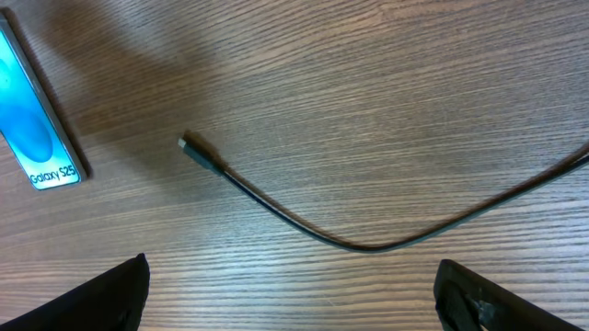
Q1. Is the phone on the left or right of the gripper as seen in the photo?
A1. Left.

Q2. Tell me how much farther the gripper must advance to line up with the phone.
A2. About 16.8 centimeters.

